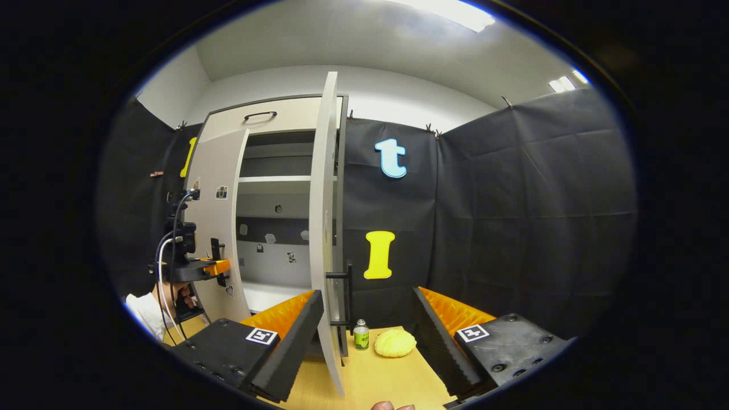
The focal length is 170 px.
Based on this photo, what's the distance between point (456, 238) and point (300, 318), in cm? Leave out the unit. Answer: 74.7
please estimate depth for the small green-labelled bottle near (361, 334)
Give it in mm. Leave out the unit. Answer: 531
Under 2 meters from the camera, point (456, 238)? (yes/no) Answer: Yes.
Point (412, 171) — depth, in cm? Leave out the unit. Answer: 76.5
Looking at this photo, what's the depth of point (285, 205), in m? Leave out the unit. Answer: 0.613
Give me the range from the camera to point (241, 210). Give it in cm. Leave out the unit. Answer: 56.7
